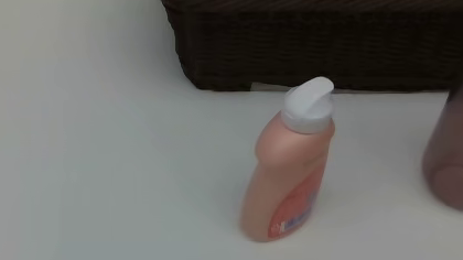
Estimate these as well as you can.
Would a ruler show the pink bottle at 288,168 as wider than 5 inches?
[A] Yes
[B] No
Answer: [B]
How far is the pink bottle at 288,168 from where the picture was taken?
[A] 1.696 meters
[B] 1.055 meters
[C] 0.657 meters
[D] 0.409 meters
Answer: [D]
